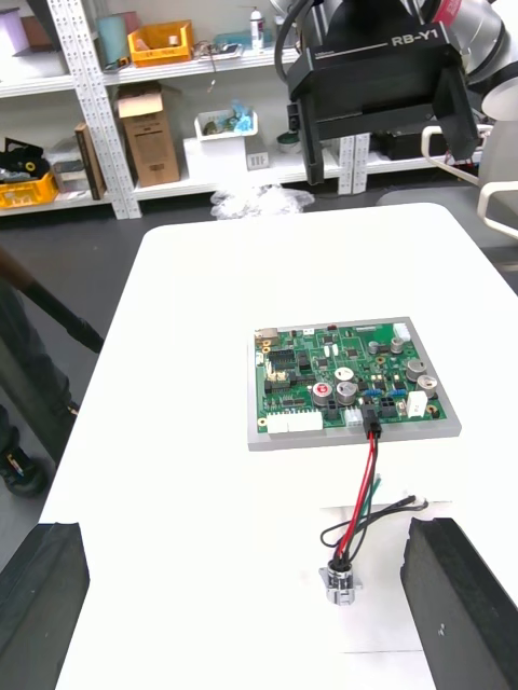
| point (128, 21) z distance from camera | 2.308 m |
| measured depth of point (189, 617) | 0.417 m |
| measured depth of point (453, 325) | 0.707 m |
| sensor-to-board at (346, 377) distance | 0.421 m |
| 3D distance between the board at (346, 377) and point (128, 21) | 2.736 m |
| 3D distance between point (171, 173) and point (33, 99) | 0.992 m |
